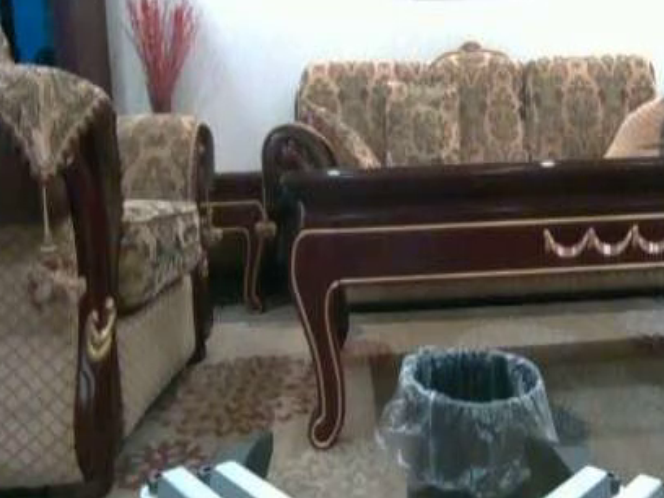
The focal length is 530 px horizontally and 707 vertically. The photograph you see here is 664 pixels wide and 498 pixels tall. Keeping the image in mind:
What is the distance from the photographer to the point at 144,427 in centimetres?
142.9

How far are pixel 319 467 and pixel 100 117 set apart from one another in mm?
706

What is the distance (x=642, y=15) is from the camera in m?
3.043

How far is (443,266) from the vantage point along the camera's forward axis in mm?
1211

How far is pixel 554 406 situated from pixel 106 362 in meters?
1.101

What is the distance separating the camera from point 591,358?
1.661 m

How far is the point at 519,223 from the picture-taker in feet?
3.952

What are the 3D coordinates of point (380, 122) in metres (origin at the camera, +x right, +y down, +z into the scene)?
(0.260, -0.508, 2.814)

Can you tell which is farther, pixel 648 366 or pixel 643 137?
pixel 643 137

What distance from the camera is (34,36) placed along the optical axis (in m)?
2.879

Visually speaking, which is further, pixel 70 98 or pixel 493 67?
pixel 493 67

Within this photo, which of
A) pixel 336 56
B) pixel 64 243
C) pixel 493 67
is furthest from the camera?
pixel 336 56

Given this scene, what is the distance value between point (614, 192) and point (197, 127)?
1.311 m

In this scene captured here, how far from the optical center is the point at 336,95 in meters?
2.852

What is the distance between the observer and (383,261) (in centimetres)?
122.1

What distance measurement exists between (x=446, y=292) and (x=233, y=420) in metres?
1.198

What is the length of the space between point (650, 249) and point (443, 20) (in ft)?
7.089

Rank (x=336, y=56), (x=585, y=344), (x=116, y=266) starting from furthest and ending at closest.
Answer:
(x=336, y=56)
(x=585, y=344)
(x=116, y=266)

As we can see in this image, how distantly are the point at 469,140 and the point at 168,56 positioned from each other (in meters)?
1.713

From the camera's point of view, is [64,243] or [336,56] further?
[336,56]

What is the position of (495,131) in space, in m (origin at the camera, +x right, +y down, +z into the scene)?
(0.892, -0.486, 2.818)

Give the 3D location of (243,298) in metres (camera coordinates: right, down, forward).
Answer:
(-0.417, 0.174, 2.532)

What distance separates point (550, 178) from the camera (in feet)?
3.849
